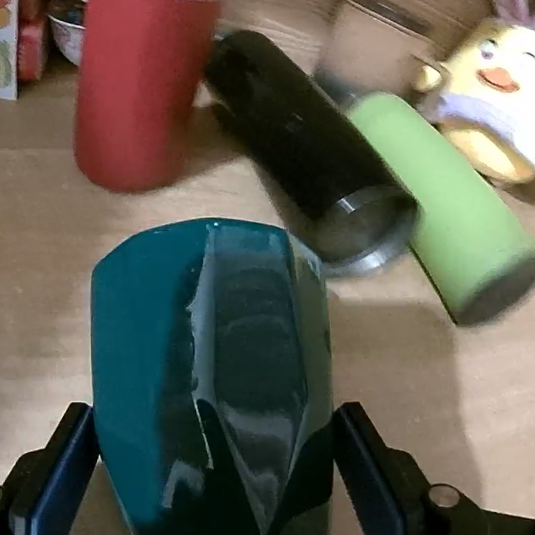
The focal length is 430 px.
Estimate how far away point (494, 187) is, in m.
0.38
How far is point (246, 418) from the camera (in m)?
0.09
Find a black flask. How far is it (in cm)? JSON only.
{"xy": [308, 151], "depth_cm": 19.1}
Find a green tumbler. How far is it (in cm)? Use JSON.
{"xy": [455, 214], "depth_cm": 20.2}
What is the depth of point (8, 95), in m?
0.25
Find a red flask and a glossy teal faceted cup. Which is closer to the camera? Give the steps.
Red flask: pixel (141, 74), depth: about 16.3 cm
Glossy teal faceted cup: pixel (211, 403), depth: about 8.9 cm
Comparison: 8.9 < 16.3
Closer: glossy teal faceted cup
